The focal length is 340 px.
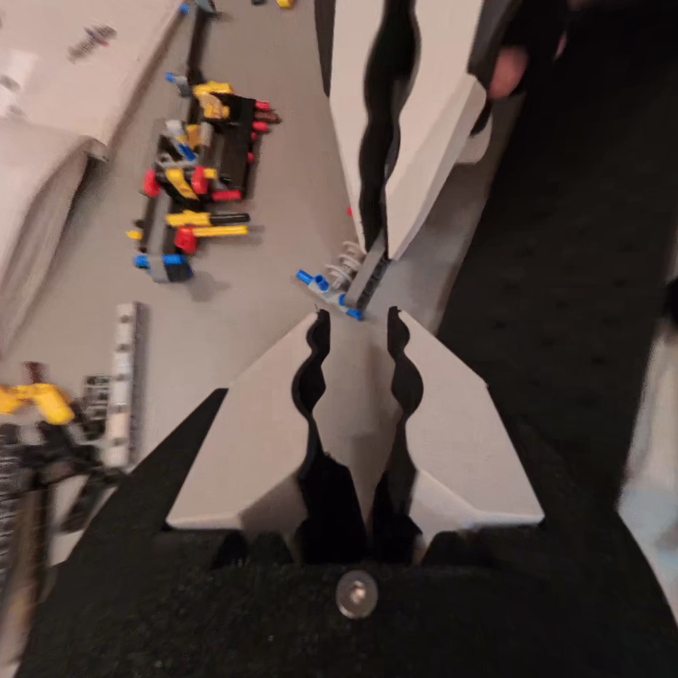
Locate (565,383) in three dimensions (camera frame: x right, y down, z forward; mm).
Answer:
(105, 21, 150)

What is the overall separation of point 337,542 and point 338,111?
0.608ft

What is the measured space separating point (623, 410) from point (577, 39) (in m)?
0.227

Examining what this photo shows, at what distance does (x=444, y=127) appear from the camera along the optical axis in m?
0.117

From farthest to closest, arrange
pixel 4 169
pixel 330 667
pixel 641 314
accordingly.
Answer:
pixel 4 169
pixel 641 314
pixel 330 667

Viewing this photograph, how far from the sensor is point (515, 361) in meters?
0.155

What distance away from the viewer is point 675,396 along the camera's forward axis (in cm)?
17.1

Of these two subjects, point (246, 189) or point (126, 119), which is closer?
point (246, 189)

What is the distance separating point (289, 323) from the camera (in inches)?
7.61

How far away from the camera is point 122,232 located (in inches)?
8.67

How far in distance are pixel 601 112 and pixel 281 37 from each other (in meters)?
0.216

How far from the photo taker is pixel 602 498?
135 millimetres

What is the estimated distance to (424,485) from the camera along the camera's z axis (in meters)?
0.067

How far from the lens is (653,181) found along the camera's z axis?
175mm

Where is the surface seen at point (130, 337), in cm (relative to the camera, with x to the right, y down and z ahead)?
(-10.8, 0.0, 19.0)

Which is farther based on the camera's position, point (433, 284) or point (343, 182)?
point (343, 182)

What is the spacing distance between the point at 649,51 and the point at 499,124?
90 mm

